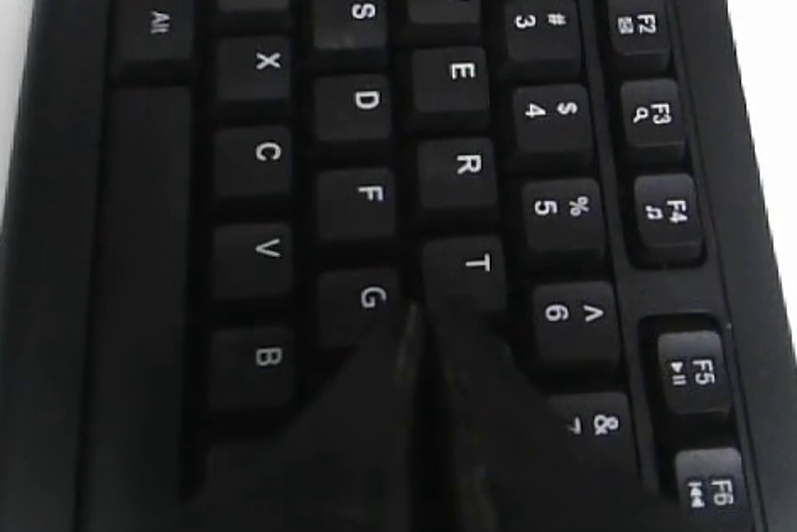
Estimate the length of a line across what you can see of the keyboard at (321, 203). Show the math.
True span: about 14.4 cm
Edges: (6, 204), (761, 202)
Apparent span = sqrt((761 - 6)^2 + (204 - 202)^2) = 755 px
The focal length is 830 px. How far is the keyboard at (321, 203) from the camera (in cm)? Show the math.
Distance = focal length * true span / apparent span = 830 * 14.4 / 755 = 15.8 cm
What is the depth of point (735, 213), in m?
0.16
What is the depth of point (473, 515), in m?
0.06
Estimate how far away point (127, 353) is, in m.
0.15
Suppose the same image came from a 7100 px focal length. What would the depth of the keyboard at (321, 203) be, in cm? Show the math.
Distance = focal length * true span / apparent span = 7100 * 14.4 / 755 = 135.4 cm
